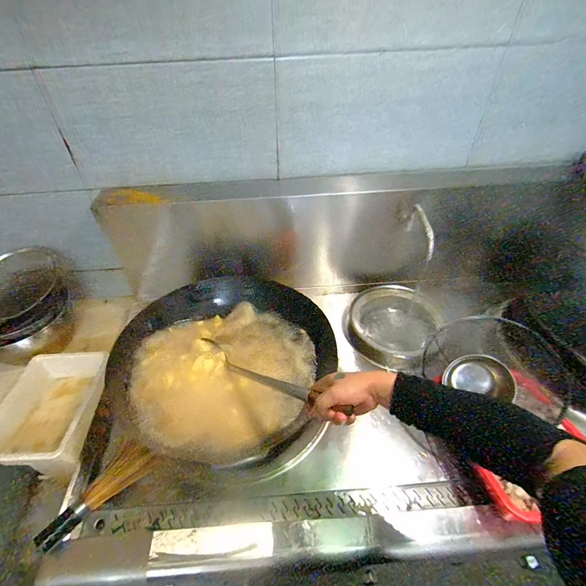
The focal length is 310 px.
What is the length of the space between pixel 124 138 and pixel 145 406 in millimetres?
789

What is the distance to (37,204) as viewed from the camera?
1.018m

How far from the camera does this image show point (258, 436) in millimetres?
673

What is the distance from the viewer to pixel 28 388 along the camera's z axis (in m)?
0.852

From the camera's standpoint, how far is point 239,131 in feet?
3.057

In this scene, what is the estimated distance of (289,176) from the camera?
3.392 ft

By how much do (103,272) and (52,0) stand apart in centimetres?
74.0

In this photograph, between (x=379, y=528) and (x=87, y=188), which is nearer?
(x=379, y=528)

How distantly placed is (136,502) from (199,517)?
0.158 meters

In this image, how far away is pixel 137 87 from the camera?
34.20 inches

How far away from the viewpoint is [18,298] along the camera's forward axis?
40.95 inches

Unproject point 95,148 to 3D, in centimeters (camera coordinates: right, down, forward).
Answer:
(-60.9, -43.5, 96.3)

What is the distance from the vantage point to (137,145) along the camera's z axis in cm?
96.2

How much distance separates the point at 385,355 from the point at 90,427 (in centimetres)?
84.3

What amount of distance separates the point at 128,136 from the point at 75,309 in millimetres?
610

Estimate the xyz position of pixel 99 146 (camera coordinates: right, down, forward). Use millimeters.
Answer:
(-594, -439, 959)

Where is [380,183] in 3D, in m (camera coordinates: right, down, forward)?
(0.294, -0.365, 1.106)

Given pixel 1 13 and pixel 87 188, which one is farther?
pixel 87 188

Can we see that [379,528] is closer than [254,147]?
Yes

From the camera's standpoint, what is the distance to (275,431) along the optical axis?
688mm

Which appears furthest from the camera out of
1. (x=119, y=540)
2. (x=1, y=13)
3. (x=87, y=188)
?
(x=87, y=188)

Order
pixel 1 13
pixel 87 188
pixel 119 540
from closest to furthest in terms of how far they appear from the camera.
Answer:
pixel 119 540 → pixel 1 13 → pixel 87 188

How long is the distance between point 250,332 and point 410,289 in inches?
22.76
